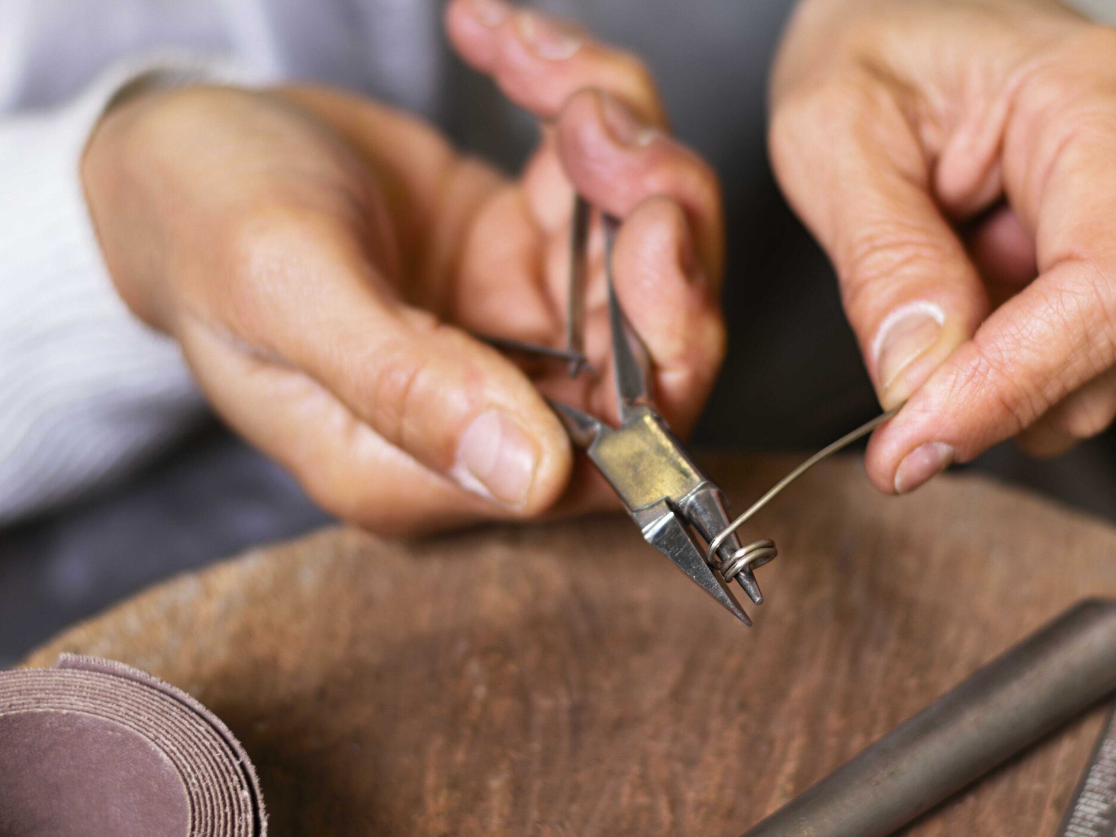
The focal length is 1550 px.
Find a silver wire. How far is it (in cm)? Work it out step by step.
Location: (778, 490)
Edges: (710, 561), (898, 405)
Size in pixels = sqrt((898 - 710)^2 + (561 - 405)^2) = 244 px
True size ≈ 4.6 cm
Distance = focal length * true size / size in pixels = 1550 * 4.6 / 244 = 29.2 cm
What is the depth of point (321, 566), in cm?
35.1
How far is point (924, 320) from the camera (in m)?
0.314
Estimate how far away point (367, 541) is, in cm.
35.9
